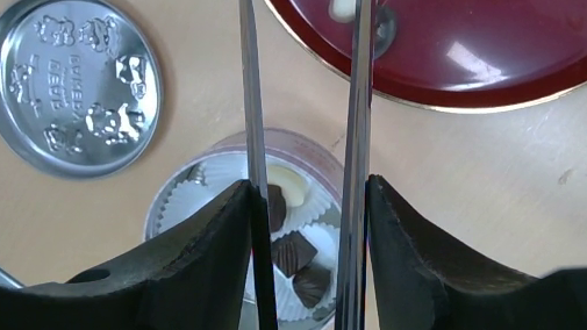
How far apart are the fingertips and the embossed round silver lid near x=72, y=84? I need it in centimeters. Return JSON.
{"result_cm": 26.6}
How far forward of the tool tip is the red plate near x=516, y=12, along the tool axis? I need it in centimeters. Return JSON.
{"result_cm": 16.5}
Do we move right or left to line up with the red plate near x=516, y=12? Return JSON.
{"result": "right"}
